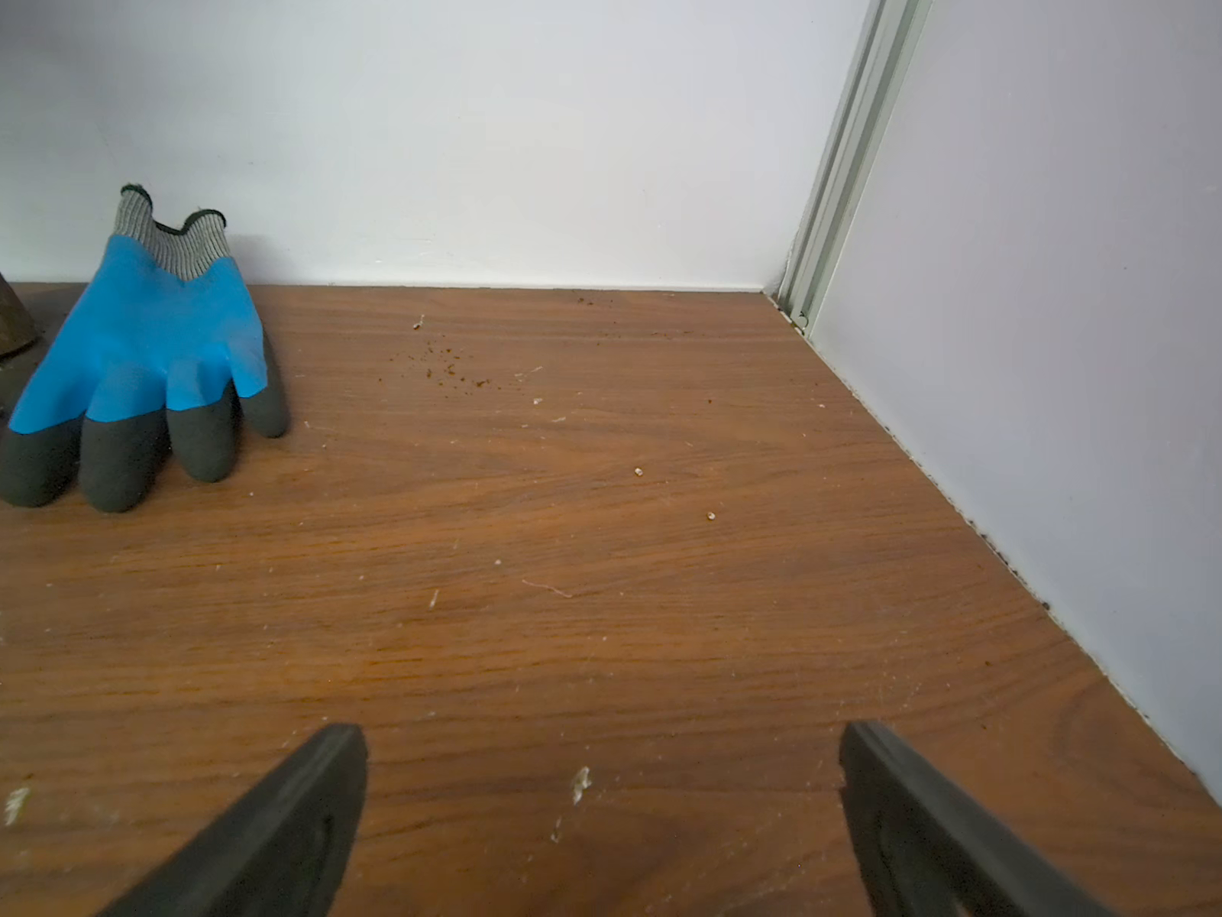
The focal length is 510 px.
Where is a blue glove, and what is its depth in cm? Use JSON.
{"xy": [159, 345], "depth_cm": 29.0}
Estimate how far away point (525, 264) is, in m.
0.454
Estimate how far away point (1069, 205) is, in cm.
28.2
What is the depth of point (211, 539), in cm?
23.0
